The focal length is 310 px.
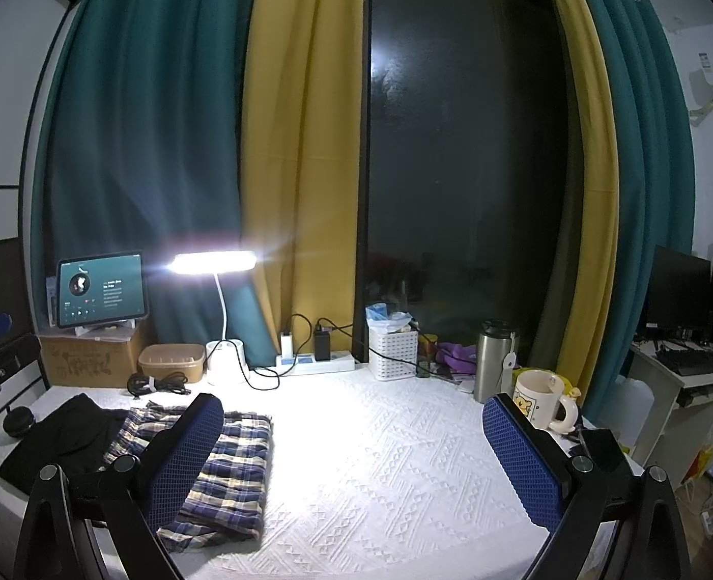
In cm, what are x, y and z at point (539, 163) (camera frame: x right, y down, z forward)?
(55.2, -38.9, 77.4)

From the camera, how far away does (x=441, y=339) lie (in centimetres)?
83.3

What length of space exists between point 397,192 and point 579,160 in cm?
55.0

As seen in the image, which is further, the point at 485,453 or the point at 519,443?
the point at 485,453

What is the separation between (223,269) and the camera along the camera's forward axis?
548mm

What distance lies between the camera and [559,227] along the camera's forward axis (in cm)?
76.0

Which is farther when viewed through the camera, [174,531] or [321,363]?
[321,363]

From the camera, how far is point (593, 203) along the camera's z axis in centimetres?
62.7

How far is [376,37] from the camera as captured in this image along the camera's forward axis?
2.080 feet

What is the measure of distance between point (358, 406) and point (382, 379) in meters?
0.12

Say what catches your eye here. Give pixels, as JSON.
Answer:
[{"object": "black garment", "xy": [72, 437]}]

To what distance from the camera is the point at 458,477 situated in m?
0.38

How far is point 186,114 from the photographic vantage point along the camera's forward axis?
532mm

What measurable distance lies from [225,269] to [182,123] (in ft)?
1.17

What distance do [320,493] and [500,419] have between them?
369 millimetres

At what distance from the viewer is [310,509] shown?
0.33 m

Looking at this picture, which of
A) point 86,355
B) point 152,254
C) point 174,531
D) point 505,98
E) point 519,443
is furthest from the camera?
point 505,98

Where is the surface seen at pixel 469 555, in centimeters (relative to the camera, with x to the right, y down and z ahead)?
(13.3, 30.3, 24.5)
